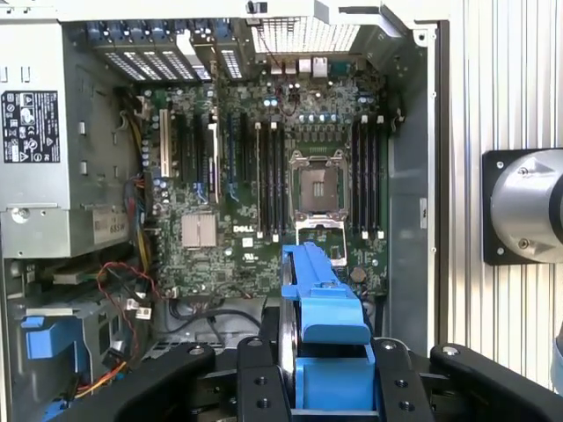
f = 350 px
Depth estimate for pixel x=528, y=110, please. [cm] Close to 49.1 cm.
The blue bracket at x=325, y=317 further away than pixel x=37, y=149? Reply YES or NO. NO.
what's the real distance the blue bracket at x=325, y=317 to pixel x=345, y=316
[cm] roughly 0.6 cm
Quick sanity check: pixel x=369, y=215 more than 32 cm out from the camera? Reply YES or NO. YES.
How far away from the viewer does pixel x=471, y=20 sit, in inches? The depth is 19.0 in.
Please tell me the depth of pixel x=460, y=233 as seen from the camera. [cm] Somewhere near 50.4 cm.
